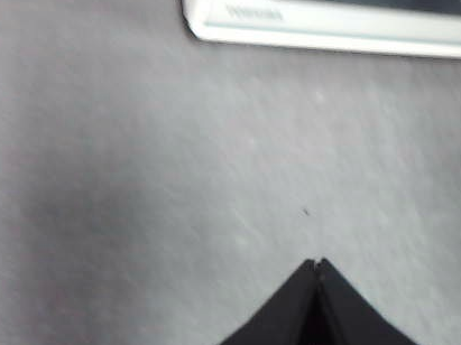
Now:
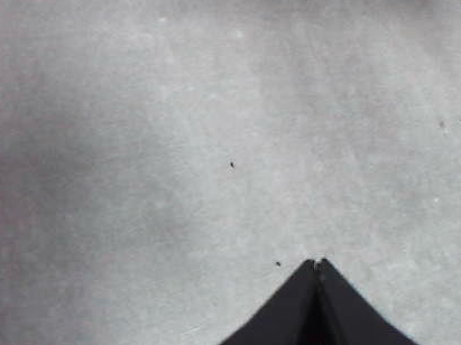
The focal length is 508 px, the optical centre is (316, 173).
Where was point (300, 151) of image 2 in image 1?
[367, 204]
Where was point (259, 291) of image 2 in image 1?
hidden
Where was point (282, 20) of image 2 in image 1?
[358, 86]
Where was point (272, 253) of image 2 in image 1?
hidden
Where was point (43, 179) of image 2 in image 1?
[148, 211]
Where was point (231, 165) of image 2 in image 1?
[305, 212]
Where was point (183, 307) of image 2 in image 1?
hidden
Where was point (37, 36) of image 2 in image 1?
[154, 90]
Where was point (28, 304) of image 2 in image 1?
[127, 318]
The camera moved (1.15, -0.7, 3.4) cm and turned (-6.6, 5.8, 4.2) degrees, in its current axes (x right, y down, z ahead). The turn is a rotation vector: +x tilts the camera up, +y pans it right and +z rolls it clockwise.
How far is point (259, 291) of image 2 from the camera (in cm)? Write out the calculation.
Same point in image 1: hidden, so can't triangulate
Estimated depth ≈ 31.9 cm
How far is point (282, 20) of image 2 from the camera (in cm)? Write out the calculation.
Same point in image 1: (358, 86)
Lens distortion: small
With the camera's turn undone = (358, 86) rotated by (6.6, -5.8, -4.2) degrees = (298, 24)
Disparity in x = 298 - 282 = 16 px
Pixels from centre = 298 - 316 = -18 px
Depth = (focal length * move right - pixels from centre * move ahead) / disparity = (508 * 1.15 - (-18) * 3.4) / 16 = (584.2 - (-61.2)) / 16 = 645.4 / 16 = 40.3 cm
